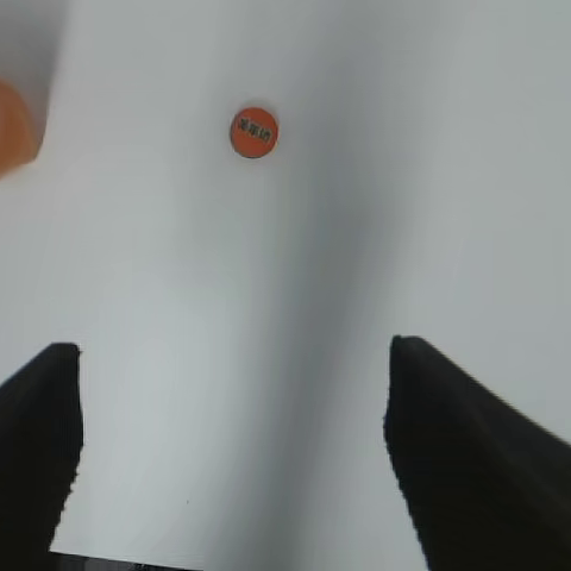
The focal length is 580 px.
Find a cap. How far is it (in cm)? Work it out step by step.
Pixel: (253, 131)
Edge pixels: (254, 107), (254, 157)
Apparent size = 157 - 107 = 50 px
Physical size ≈ 3.0 cm
Distance from the camera = focal length * physical size / apparent size = 580 * 3.0 / 50 = 34.8 cm
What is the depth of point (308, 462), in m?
0.36
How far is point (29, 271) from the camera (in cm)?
34.9
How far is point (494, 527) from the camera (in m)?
0.08
